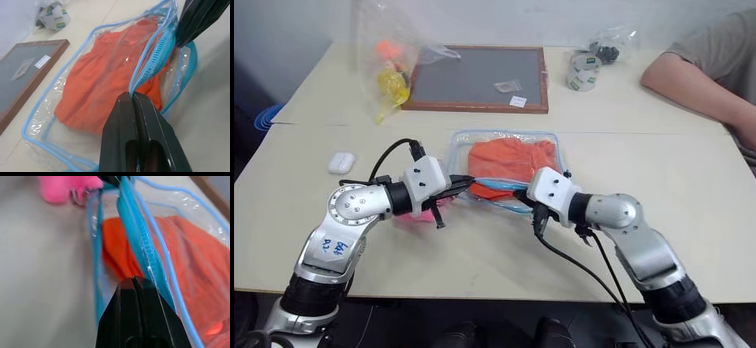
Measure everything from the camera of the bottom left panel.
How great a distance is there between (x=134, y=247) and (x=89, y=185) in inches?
5.06

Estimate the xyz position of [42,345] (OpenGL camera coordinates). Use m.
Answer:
(-0.052, -0.060, -0.122)

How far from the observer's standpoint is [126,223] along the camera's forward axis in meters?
0.111

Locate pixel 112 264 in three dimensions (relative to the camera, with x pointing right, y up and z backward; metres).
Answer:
(-0.002, -0.002, -0.164)

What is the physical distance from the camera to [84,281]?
16.2 centimetres

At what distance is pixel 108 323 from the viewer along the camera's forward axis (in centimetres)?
6.3

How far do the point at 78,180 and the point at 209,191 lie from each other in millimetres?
325

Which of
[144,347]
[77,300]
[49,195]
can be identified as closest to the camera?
[144,347]

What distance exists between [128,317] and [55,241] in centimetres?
14.2

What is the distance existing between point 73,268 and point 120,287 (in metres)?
0.100

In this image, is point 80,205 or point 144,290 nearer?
point 144,290

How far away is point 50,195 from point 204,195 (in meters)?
0.336

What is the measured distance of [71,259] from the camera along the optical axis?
0.172 metres

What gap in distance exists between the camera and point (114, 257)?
0.163 m

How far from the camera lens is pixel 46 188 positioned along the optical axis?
195 millimetres

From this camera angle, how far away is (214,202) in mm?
372

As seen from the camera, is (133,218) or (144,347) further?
(133,218)

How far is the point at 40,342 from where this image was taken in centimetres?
12.3

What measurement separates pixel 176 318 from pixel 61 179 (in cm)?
19.0

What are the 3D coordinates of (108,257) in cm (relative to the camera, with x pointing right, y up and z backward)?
(-0.6, 0.4, -16.7)

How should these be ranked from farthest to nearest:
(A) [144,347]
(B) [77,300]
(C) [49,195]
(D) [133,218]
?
(C) [49,195] > (B) [77,300] > (D) [133,218] > (A) [144,347]

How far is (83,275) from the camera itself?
165 millimetres

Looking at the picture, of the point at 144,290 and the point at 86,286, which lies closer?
the point at 144,290
